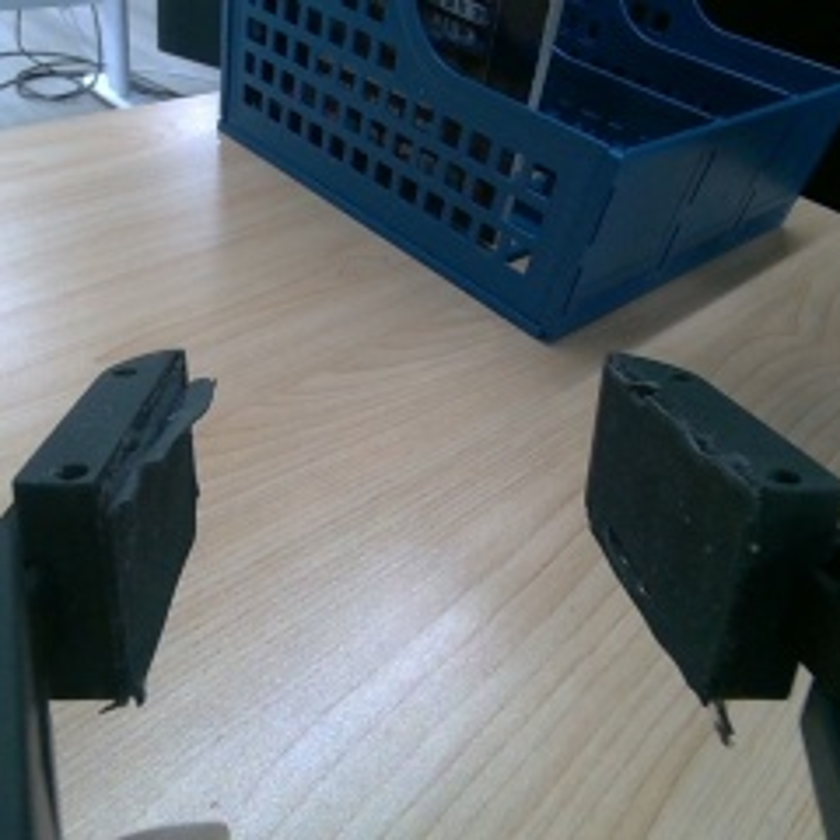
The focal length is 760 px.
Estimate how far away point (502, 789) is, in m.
0.186
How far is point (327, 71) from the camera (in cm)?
38.0
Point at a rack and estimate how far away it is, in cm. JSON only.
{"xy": [551, 159], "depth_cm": 29.8}
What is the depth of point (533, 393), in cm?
30.8
